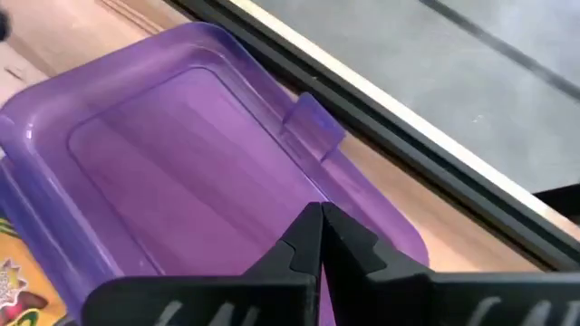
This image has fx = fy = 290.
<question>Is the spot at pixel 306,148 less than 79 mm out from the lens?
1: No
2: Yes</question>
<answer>1</answer>
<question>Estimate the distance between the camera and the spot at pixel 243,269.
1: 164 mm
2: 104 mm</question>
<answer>1</answer>
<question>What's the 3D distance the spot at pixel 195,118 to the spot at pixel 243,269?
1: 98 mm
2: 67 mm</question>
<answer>1</answer>
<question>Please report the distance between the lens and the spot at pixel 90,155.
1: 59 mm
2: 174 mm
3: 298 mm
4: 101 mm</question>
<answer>2</answer>
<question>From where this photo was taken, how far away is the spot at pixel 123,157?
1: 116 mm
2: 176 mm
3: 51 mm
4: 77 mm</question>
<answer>2</answer>
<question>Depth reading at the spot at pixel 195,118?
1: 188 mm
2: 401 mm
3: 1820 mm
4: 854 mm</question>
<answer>1</answer>
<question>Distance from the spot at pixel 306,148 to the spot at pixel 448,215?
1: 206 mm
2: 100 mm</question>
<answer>2</answer>
